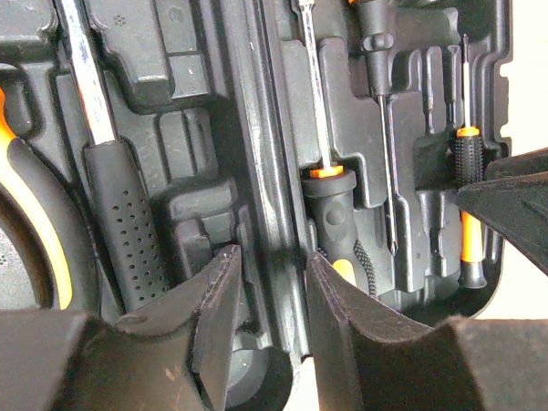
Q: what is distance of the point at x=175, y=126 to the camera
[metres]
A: Approx. 0.14 m.
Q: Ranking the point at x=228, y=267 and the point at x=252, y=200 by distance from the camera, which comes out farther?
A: The point at x=252, y=200.
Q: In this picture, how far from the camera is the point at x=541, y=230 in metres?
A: Approx. 0.16 m.
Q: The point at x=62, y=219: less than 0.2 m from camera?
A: Yes.
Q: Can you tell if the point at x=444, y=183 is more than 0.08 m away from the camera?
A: Yes.
